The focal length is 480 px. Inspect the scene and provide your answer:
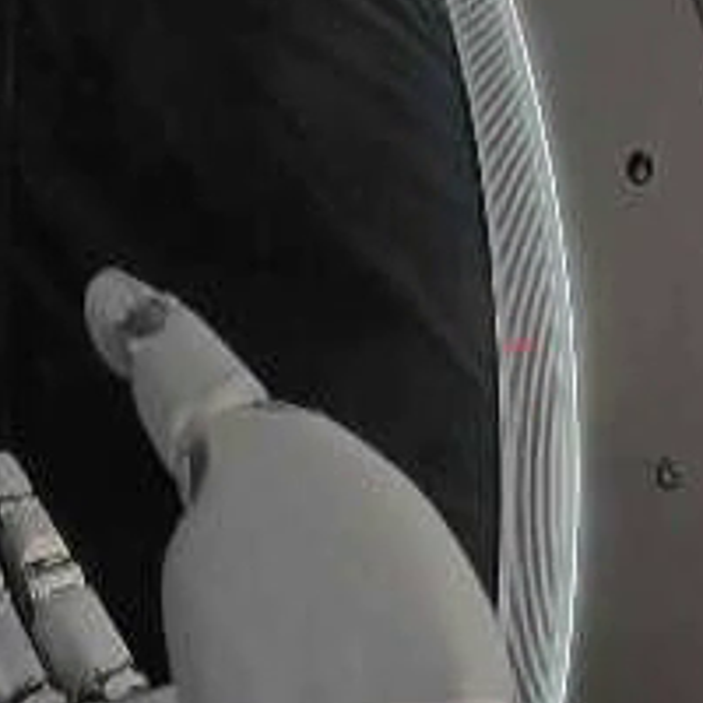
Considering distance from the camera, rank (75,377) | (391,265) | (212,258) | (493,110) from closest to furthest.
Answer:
(75,377) < (212,258) < (391,265) < (493,110)

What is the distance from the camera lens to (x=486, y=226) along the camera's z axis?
148.0 centimetres

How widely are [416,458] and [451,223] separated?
535 millimetres

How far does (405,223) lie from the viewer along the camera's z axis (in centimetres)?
115.1

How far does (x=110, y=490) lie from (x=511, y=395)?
3.798 feet

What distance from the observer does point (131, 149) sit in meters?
0.647

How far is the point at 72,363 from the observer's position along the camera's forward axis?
0.543 metres

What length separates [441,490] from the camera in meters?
1.147

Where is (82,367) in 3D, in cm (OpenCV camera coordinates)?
(-34.9, 1.2, 55.3)

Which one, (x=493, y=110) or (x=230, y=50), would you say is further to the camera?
(x=493, y=110)

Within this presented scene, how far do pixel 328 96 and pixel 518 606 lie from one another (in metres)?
1.184

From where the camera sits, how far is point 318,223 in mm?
924

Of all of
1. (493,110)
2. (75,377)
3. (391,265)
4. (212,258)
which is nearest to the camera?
(75,377)

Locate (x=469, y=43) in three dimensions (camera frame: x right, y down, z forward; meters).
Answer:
(0.443, -0.801, 1.531)

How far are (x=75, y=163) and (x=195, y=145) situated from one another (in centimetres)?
21.2

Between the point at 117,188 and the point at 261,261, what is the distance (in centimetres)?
26.8

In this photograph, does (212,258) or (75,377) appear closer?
(75,377)

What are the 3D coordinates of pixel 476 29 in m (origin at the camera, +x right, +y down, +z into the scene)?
(0.472, -0.839, 1.523)

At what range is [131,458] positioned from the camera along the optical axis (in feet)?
1.942

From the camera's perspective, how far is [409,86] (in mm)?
1274

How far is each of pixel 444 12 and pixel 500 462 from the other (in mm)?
1170

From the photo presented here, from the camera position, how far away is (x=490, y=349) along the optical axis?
4.626ft

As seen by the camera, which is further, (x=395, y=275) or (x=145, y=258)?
(x=395, y=275)
